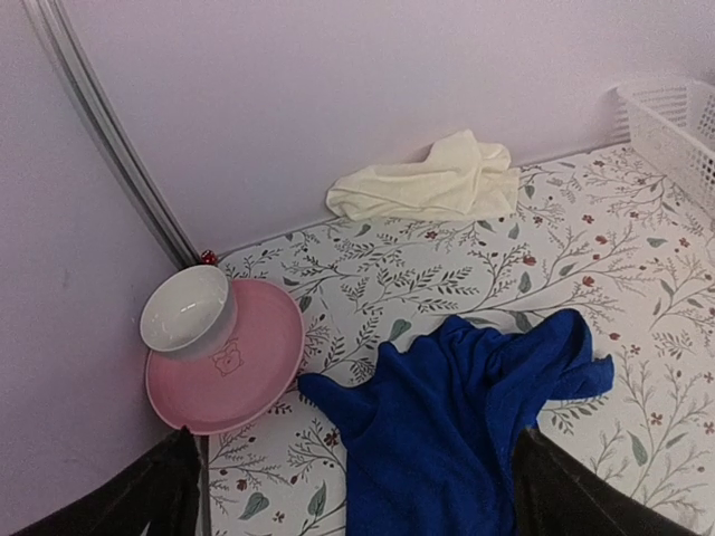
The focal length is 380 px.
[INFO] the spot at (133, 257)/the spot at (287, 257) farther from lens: the spot at (287, 257)
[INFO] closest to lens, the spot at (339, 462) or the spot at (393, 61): the spot at (339, 462)
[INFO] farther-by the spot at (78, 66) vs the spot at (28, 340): 97mm
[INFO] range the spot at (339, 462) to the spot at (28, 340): 285mm
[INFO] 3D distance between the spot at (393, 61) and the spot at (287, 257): 288mm
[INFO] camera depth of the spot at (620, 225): 411mm
